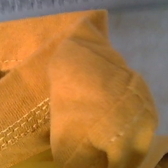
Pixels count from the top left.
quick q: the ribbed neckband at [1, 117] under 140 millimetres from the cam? yep
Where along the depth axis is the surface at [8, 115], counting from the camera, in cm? approximately 8.9 centimetres
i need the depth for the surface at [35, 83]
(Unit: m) approximately 0.088 metres
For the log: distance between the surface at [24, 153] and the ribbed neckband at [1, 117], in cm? approximately 1.8 centimetres
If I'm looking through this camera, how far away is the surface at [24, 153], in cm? approximately 9.3 centimetres
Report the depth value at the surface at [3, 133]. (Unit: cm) approximately 9.0 centimetres
